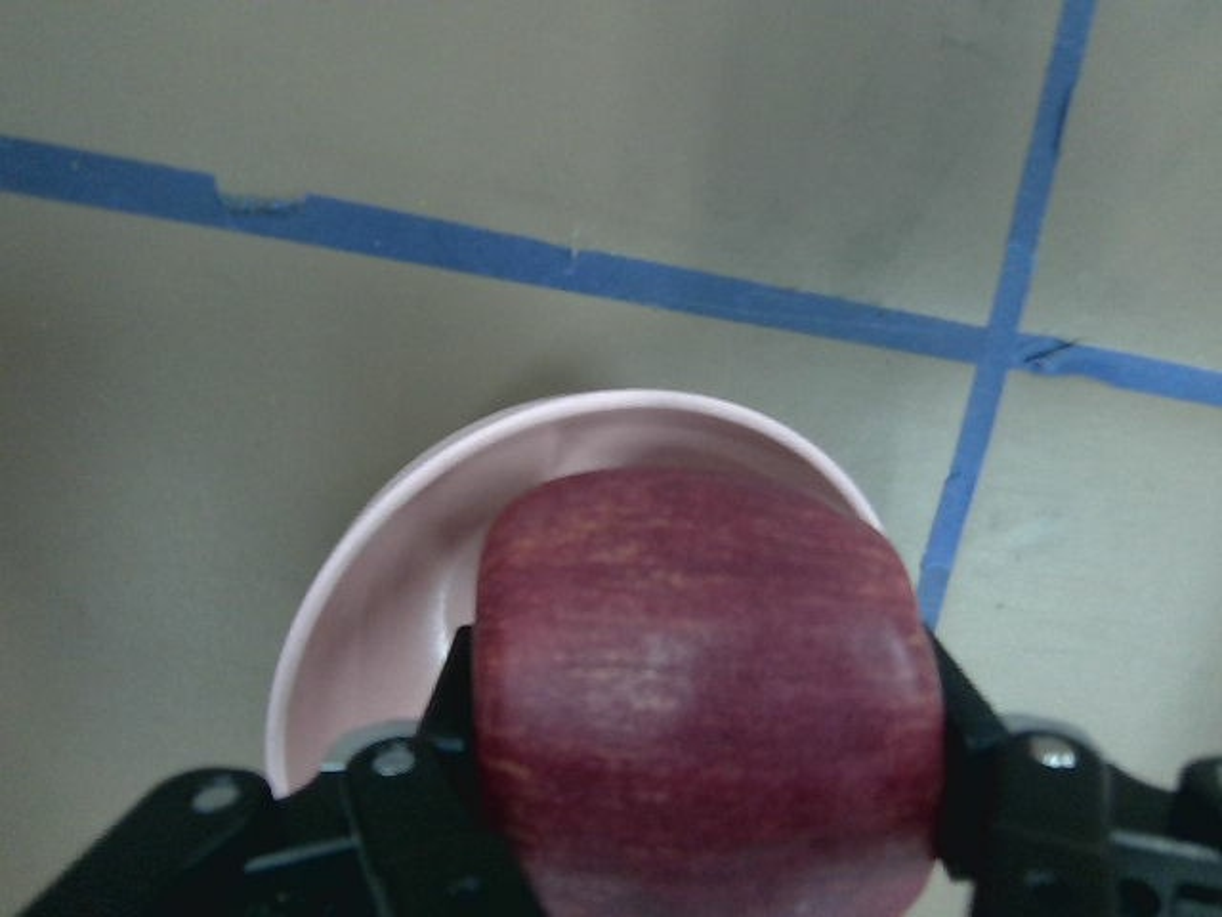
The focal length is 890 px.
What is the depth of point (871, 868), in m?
0.121
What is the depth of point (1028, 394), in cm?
24.1
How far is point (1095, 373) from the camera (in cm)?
24.7
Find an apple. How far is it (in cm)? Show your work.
Location: (707, 688)
Edges: (474, 692), (940, 692)
Span in pixels = 940 − 474 = 466 px
Physical span ≈ 6.4 cm
Depth = focal length × physical span / span in pixels = 890 × 6.4 / 466 = 12.2 cm
